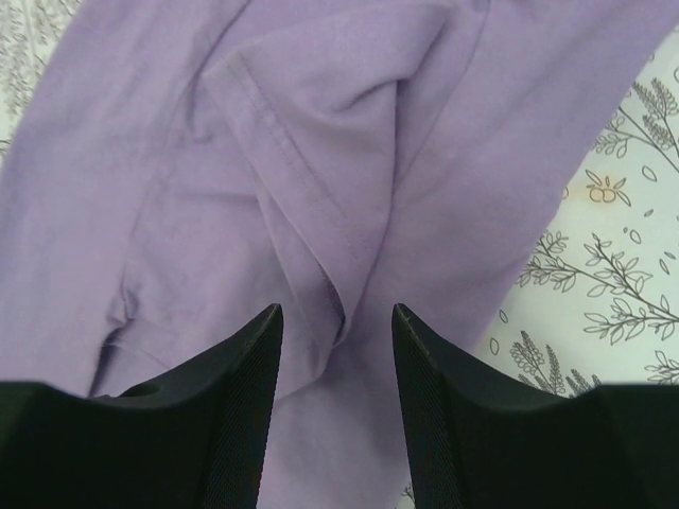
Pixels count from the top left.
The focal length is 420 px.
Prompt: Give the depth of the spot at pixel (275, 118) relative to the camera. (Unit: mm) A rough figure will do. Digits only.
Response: 162

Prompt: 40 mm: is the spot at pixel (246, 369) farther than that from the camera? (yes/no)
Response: yes

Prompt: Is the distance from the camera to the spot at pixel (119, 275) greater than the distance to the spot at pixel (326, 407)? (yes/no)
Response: yes

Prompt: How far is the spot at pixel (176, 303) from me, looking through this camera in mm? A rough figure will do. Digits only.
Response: 187

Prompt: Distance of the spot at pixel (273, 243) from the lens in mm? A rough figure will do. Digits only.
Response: 177

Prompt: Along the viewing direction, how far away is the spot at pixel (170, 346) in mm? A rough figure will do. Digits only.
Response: 187

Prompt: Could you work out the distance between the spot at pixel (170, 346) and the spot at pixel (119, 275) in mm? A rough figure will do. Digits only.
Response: 43

